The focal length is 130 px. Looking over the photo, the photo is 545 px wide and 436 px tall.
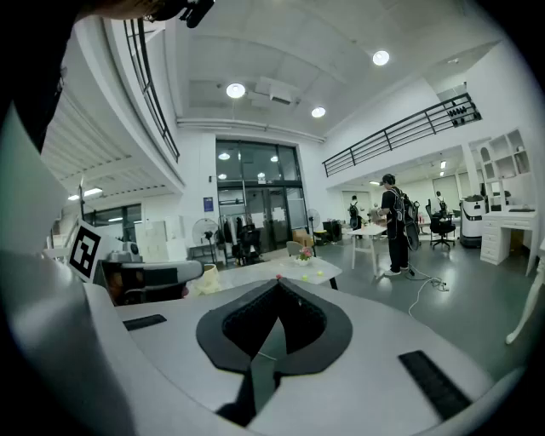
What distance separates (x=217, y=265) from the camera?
3645mm

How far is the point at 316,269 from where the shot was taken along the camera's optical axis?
3.238 feet

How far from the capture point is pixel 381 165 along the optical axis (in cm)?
359.4

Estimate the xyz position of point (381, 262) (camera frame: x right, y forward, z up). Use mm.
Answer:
(2115, 2193, -954)

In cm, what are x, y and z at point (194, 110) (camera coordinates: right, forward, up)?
(-310.4, 339.6, 391.1)

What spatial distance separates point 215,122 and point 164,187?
2.745 metres

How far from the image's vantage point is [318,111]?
155.18 inches

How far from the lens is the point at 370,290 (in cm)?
145.3

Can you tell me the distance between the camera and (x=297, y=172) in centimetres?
578.4

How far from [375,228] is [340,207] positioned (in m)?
4.304

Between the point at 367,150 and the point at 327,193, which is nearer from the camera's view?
the point at 367,150

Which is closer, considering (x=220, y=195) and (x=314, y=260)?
(x=314, y=260)

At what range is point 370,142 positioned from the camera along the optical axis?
12.259ft

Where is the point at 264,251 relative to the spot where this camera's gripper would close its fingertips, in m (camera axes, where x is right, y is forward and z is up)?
(-0.550, 4.586, -1.242)

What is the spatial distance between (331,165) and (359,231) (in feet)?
14.482

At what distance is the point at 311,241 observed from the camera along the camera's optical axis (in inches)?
177.32

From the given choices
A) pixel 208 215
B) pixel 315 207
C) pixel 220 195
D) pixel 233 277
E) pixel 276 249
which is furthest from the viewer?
pixel 315 207

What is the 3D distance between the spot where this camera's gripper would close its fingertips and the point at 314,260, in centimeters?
121.5

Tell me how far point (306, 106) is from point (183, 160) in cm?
504.3

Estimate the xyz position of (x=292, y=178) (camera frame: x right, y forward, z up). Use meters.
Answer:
(0.594, 5.669, 1.743)

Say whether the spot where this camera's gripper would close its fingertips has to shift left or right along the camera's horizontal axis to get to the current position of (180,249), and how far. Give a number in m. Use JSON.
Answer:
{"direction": "left", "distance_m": 2.622}

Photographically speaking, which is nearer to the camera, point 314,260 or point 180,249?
point 314,260

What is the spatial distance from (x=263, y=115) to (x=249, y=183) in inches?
116.26

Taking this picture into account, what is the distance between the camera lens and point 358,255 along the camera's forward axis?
2937 mm

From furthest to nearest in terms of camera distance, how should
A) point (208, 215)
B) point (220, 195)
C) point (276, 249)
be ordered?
point (276, 249), point (220, 195), point (208, 215)

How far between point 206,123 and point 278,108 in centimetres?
275.7

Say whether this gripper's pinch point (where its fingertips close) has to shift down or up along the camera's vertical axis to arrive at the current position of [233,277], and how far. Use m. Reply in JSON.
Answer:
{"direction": "down", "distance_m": 0.474}
